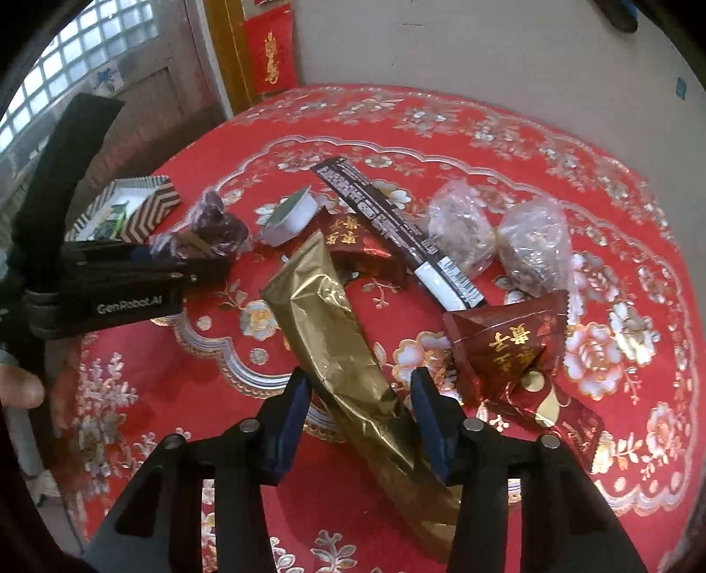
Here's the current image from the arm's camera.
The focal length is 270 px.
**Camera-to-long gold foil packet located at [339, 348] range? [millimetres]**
Around 108mm.

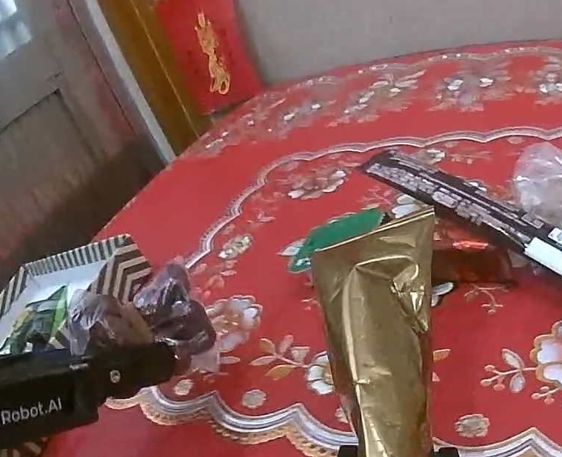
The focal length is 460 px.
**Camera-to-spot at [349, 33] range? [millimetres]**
Around 665mm.

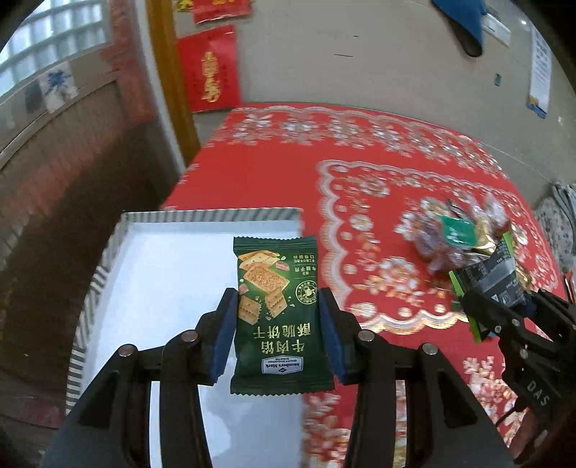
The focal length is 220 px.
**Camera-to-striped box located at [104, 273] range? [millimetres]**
Around 197mm.

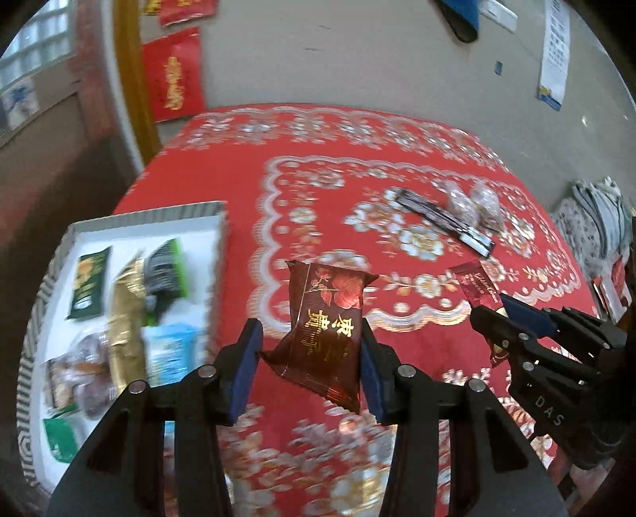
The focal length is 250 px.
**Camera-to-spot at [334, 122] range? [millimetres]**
Around 466mm.

